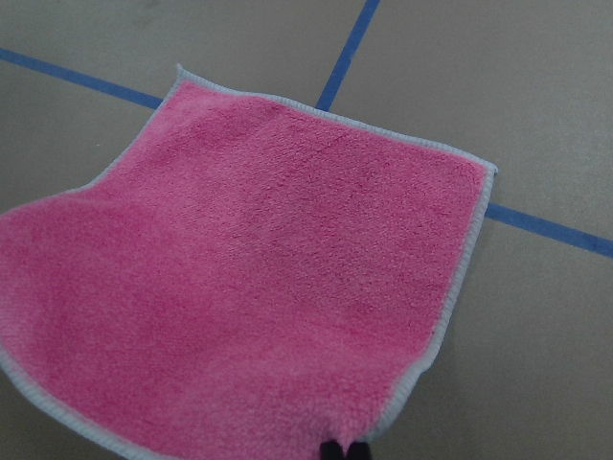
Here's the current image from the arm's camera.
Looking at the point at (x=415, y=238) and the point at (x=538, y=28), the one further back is the point at (x=538, y=28).
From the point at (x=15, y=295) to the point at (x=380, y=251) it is 7 inches.
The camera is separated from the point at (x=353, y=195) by 11 inches.
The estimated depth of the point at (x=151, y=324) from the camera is 9 inches.
